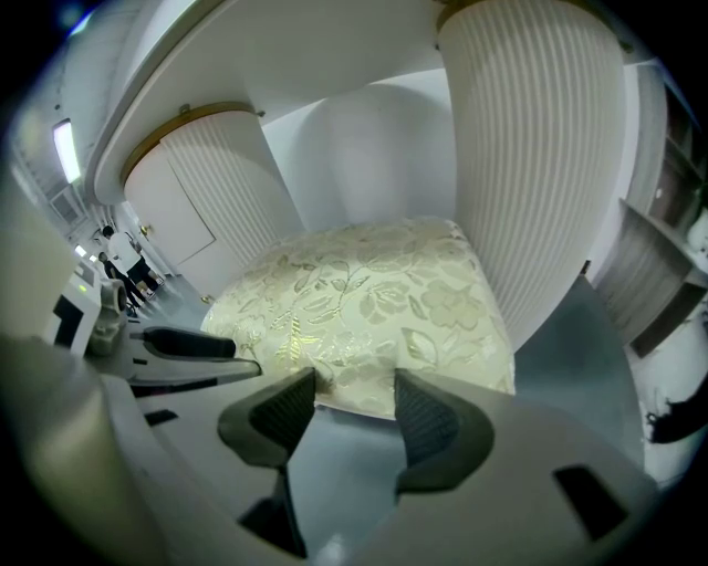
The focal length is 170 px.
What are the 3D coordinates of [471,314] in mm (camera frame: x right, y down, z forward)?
(90, 22, 112)

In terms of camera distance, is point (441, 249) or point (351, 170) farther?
point (351, 170)

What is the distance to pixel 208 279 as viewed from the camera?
0.976ft

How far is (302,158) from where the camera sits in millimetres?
513

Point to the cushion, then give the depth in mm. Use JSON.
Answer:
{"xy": [365, 299], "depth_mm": 135}

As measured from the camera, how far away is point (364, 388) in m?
0.11

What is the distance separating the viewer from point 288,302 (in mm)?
150

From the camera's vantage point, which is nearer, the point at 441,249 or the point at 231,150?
the point at 441,249

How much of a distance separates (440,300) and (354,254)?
0.301 ft

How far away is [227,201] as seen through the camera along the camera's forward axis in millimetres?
254

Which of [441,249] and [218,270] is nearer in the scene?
[441,249]

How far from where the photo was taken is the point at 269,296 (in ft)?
0.52

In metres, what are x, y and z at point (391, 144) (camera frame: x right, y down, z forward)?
(0.116, -0.451, 0.431)

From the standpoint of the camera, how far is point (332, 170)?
21.11 inches

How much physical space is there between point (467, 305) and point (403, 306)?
51 mm

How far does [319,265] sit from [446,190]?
0.56 metres

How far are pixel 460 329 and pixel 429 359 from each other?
0.03 metres

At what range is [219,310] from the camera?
16.5 centimetres
